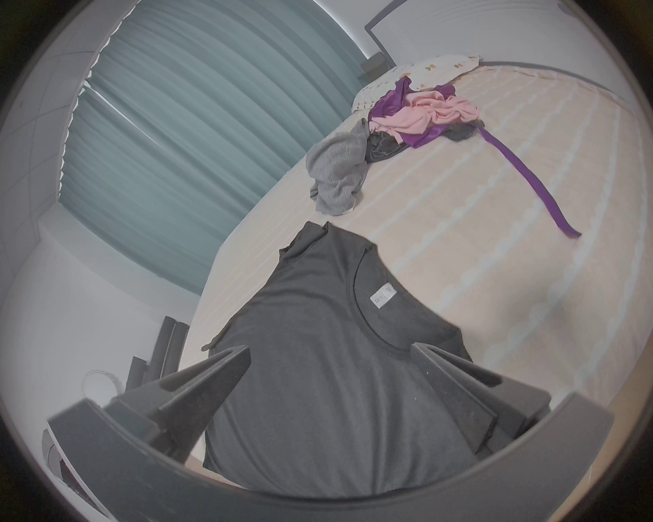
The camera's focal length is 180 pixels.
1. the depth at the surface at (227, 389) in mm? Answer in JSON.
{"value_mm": 66}
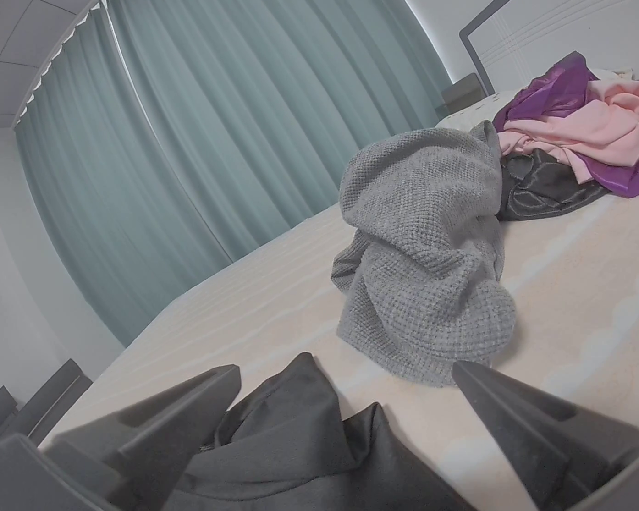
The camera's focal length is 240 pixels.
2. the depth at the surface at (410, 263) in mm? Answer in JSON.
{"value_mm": 124}
